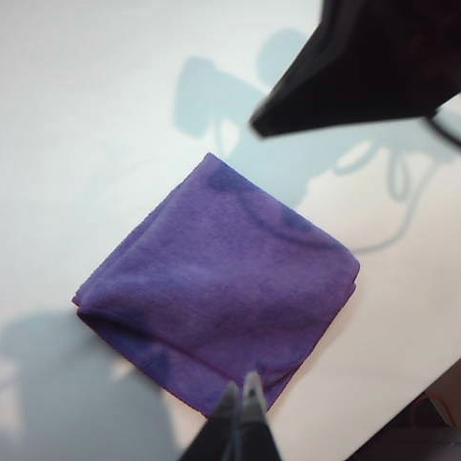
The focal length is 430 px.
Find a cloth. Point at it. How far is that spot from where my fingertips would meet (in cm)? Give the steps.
Where the fingertips would meet: at (240, 406), depth ≈ 9.5 cm
Cloth: at (227, 287), depth ≈ 29.3 cm
Forward = object depth - fingertip depth = 29.3 - 9.5 = 19.8 cm
Right of the fingertips ≈ -2.8 cm
Down from the fingertips ≈ 0.0 cm
Distance = sqrt(forward^2 + right^2 + down^2) = sqrt(19.8^2 + (-2.8)^2 + 0.0^2) = 20.0 cm
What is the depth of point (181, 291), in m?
0.28
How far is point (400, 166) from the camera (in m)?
0.40
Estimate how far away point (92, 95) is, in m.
0.35
